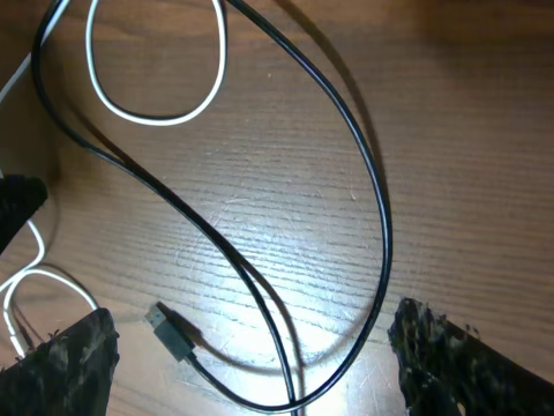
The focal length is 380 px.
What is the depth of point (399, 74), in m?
0.188
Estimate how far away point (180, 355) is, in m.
0.253
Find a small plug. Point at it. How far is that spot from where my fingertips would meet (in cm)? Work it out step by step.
Where the fingertips would meet: pixel (243, 344), depth ≈ 9.5 cm
Small plug: pixel (174, 340), depth ≈ 25.5 cm
Forward = object depth - fingertip depth = 25.5 - 9.5 = 16.0 cm
Right of the fingertips ≈ -4.7 cm
Down from the fingertips ≈ 5.6 cm
Total distance = sqrt(forward^2 + right^2 + down^2) = sqrt(16.0^2 + (-4.7)^2 + 5.6^2) = 17.6 cm
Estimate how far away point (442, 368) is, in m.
0.070
